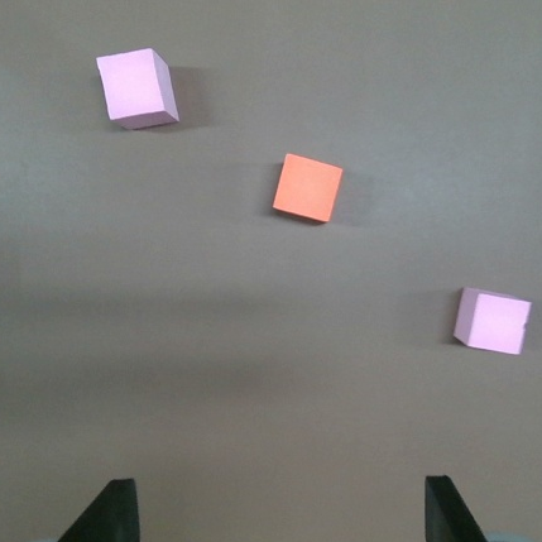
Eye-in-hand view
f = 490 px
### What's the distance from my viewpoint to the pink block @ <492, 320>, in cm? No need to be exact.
Close to 54 cm.

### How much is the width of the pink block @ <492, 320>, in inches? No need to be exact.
About 3 in.

